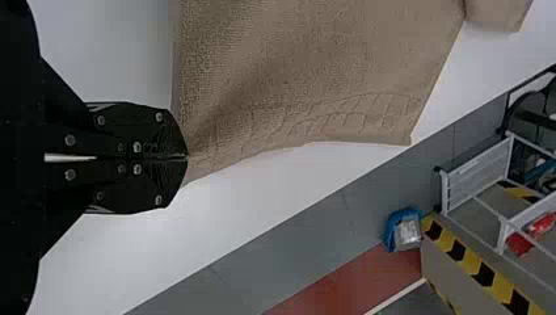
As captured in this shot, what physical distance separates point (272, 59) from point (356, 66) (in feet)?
0.330

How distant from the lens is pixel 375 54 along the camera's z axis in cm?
30.3

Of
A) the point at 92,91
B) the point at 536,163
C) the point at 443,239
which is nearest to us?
the point at 92,91

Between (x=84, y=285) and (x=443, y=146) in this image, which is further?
(x=443, y=146)

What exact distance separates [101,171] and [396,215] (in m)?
1.943

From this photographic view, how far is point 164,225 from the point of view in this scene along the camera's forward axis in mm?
325

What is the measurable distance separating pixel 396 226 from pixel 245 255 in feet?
3.259

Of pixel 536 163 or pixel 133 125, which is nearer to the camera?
pixel 133 125

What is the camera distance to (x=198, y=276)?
4.975 ft

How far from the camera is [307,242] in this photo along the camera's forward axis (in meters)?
1.702

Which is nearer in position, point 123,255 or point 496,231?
point 123,255

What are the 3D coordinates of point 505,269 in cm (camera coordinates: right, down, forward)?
(128.5, 65.3, 162.4)

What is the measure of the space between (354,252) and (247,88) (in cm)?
191.3

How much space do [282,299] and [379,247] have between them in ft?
2.526

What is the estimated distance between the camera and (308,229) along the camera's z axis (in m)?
1.652

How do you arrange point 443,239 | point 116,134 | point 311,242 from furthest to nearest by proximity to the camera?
point 443,239, point 311,242, point 116,134

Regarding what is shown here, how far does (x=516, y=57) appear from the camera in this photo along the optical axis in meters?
0.401

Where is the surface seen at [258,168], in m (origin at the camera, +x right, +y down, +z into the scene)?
(-0.027, 0.015, 0.335)

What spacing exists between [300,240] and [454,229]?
1.070 m

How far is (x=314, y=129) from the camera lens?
319mm

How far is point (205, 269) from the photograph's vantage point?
1.510 meters

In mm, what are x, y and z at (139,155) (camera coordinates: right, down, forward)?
(-82, 0, 164)

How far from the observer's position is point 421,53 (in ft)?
1.071
